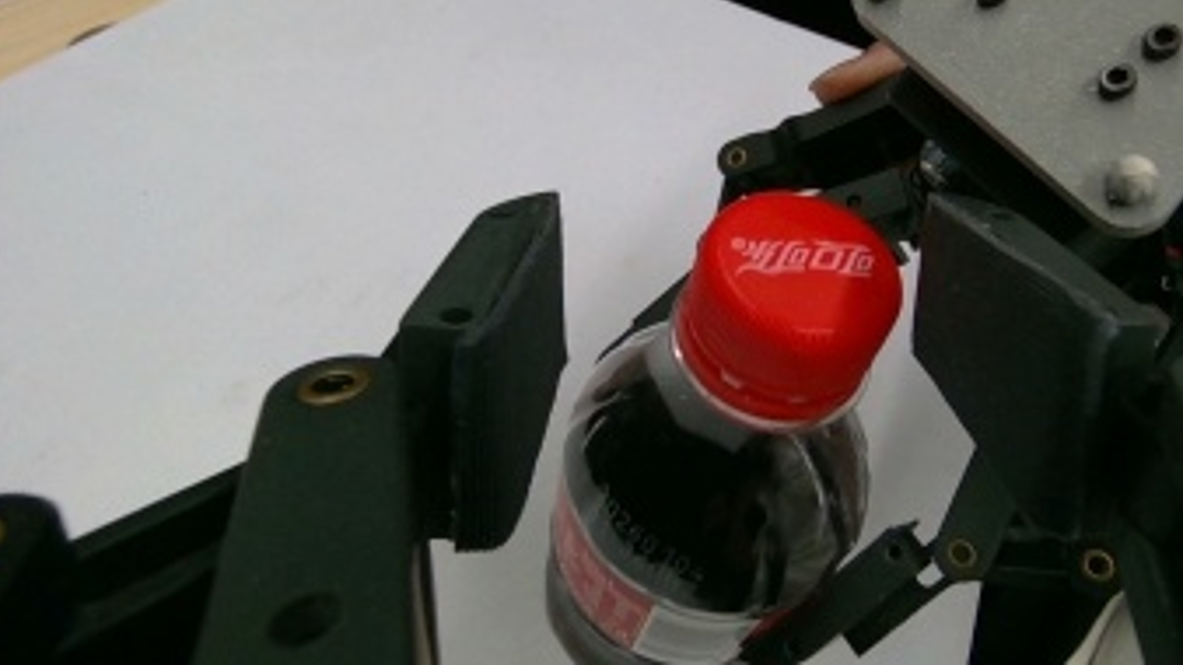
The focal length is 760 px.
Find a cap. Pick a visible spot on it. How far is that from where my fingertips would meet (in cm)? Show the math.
Where the fingertips would meet: pixel (761, 258), depth: about 11.2 cm
Cap: pixel (789, 302), depth: about 11.1 cm
Ahead = object depth - fingertip depth = 11.1 - 11.2 = -0.1 cm
Right of the fingertips: about 0.4 cm
Down from the fingertips: about 0.6 cm
Total distance = sqrt(ahead^2 + right^2 + down^2) = sqrt((-0.1)^2 + 0.4^2 + 0.6^2) = 0.7 cm
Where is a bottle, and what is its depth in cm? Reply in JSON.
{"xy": [705, 523], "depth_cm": 13.1}
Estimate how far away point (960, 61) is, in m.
0.11
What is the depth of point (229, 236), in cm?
32.7
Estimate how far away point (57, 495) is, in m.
0.25
